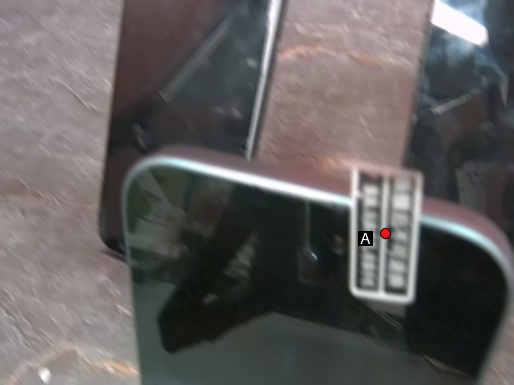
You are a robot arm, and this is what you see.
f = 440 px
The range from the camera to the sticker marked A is 68 mm.
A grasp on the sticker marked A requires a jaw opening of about 11 mm.
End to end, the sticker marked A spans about 22 mm.
